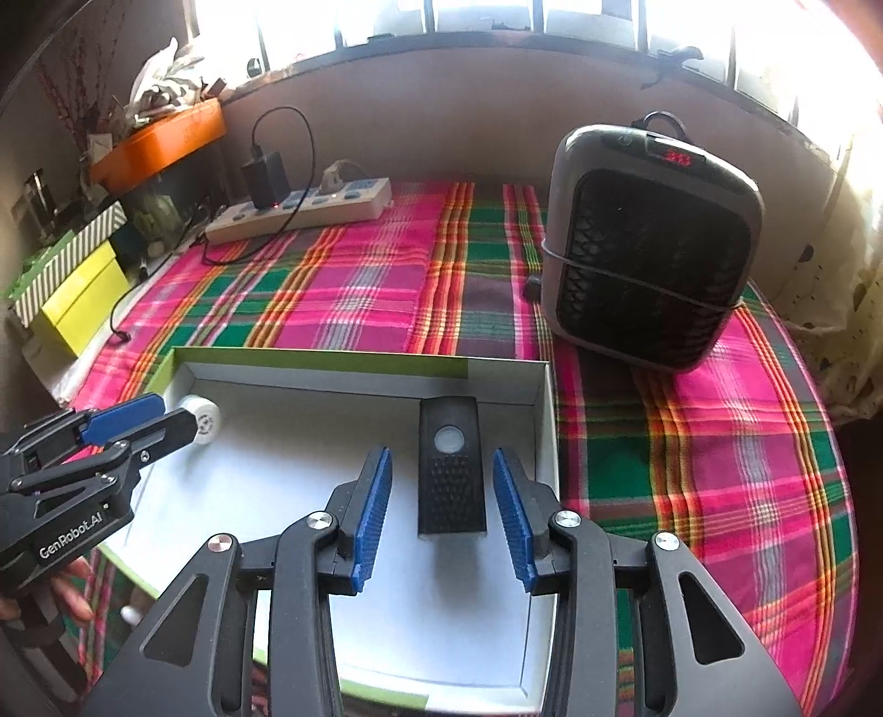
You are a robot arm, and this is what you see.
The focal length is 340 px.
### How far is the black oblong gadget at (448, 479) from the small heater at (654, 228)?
14.3 cm.

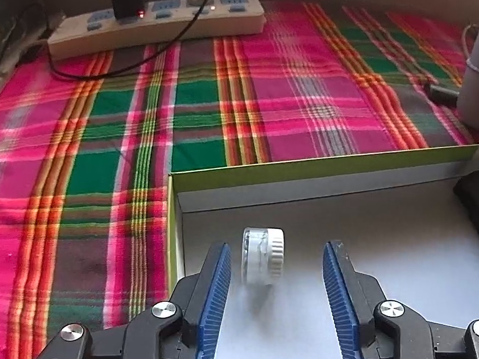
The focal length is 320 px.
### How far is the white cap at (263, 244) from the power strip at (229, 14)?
26.7 cm.

